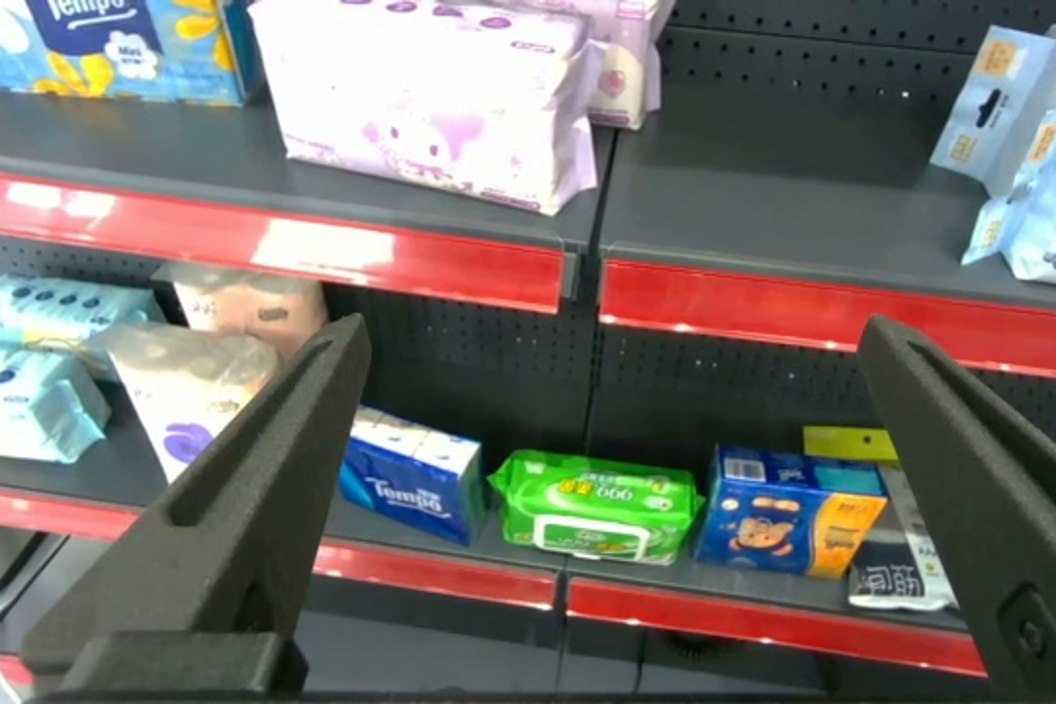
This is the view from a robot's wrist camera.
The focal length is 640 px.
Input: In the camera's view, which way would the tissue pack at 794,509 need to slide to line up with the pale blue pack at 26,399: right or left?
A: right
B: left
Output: B
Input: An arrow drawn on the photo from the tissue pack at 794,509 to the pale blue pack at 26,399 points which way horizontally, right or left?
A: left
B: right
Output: A
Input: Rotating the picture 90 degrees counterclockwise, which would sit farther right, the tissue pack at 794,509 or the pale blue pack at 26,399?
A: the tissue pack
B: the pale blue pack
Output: A
